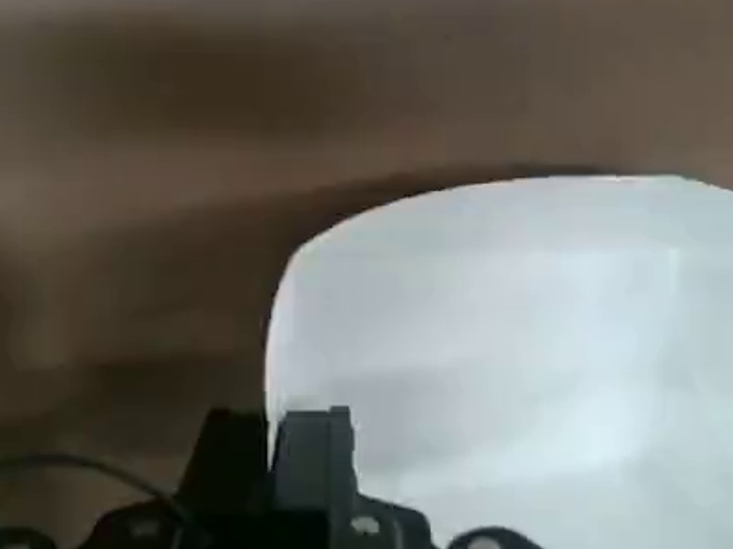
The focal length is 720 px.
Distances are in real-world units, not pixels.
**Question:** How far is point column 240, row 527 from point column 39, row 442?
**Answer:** Around 3.7 inches, point to point.

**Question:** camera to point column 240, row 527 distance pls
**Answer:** 4.4 inches, roughly.

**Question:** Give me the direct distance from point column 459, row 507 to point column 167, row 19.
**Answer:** Roughly 5.9 inches in a straight line.

